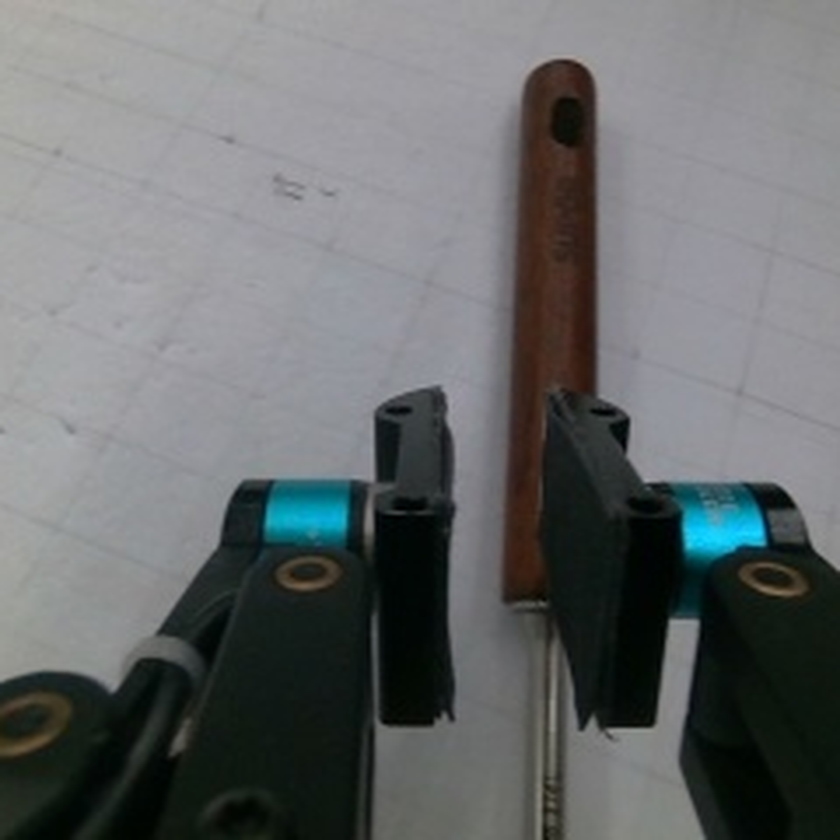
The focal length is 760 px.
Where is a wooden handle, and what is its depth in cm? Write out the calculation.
Position in the image: (551, 295)
Edges: (516, 331), (593, 334)
Apparent span = √((593 - 516)² + (334 - 331)²) = 77 px
Real span ≈ 1.6 cm
Distance from the camera = focal length × real span / apparent span = 760 × 1.6 / 77 = 15.8 cm
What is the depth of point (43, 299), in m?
0.165
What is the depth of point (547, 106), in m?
0.177
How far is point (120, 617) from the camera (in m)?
0.140
